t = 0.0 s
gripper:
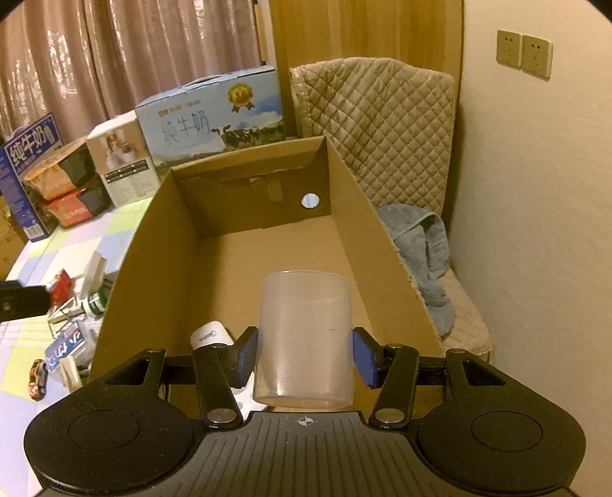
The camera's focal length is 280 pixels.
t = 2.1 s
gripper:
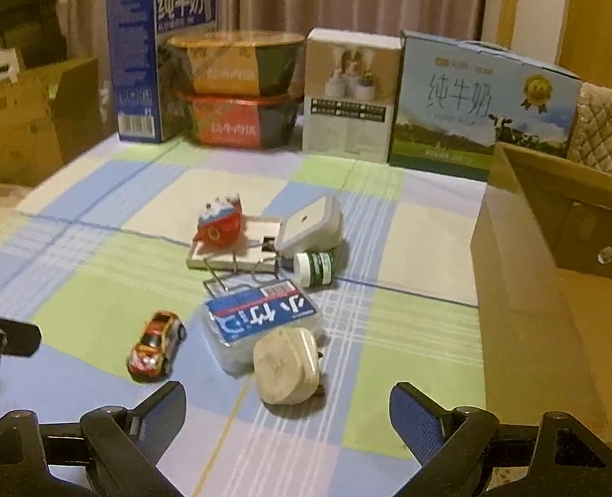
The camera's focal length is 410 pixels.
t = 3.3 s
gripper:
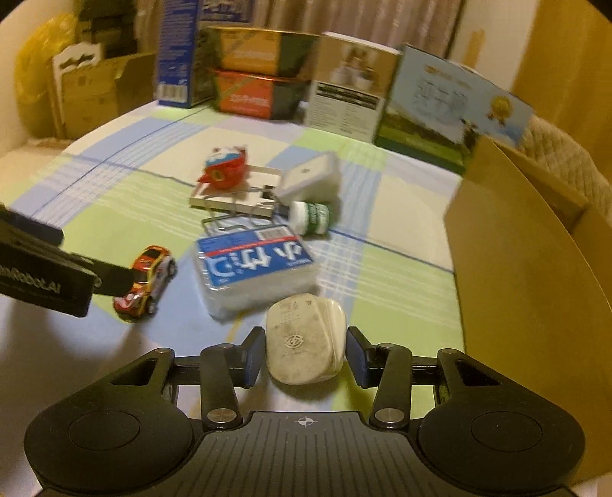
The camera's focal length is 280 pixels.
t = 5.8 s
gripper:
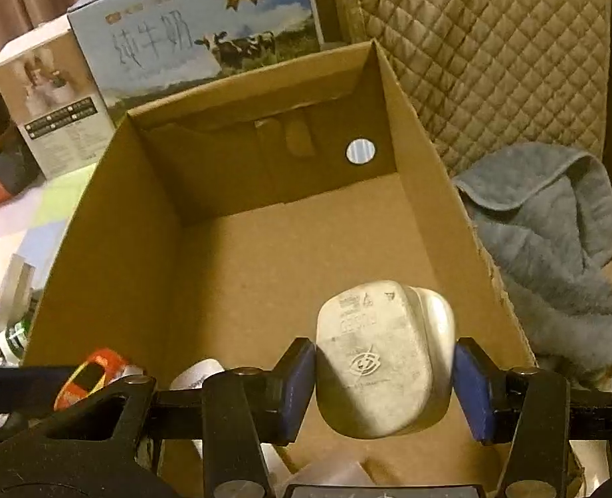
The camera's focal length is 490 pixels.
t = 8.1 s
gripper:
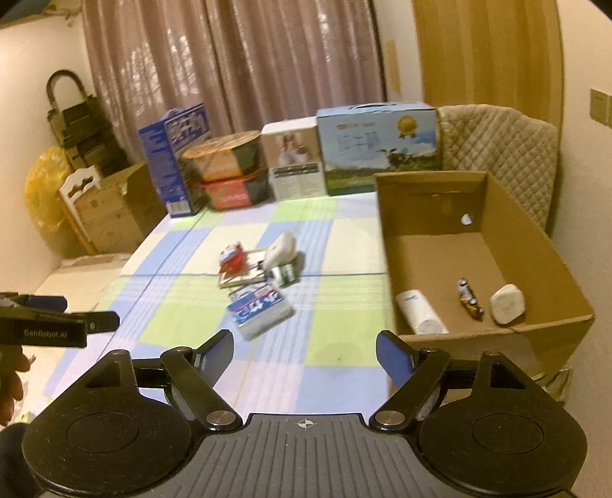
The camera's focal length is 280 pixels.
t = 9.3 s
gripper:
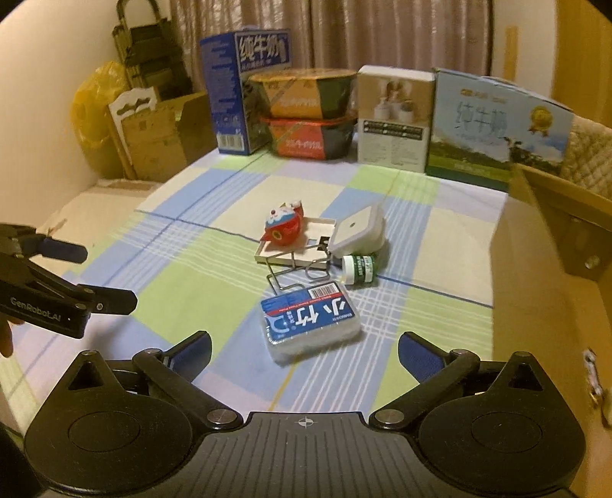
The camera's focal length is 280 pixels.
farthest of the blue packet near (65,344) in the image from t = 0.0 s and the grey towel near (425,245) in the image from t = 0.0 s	grey towel
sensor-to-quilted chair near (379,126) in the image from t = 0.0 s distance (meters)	0.615
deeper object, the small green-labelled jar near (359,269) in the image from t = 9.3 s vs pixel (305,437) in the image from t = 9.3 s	small green-labelled jar near (359,269) in the image from t = 9.3 s
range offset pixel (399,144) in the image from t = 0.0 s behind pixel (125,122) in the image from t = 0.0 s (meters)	0.226
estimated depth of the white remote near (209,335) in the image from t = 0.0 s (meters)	0.281
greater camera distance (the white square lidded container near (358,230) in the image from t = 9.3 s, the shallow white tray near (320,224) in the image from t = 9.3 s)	shallow white tray
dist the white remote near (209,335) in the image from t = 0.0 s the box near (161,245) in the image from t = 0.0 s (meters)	0.111
